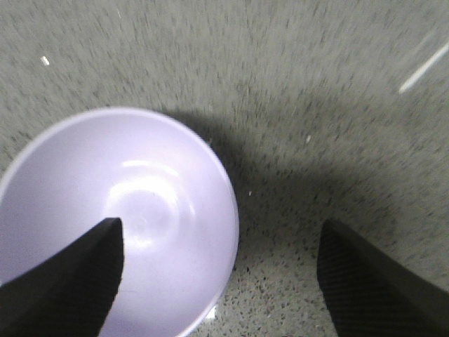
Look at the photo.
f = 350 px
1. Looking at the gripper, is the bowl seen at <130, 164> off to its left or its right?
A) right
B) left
B
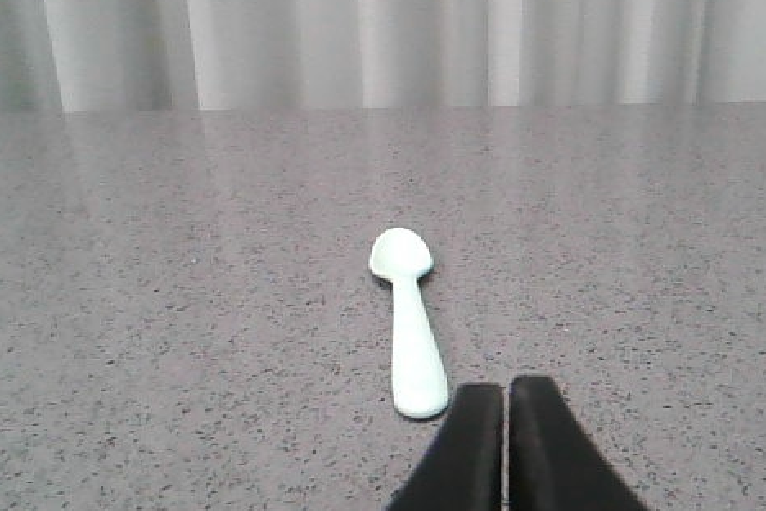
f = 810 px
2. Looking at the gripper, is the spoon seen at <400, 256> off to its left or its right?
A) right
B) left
B
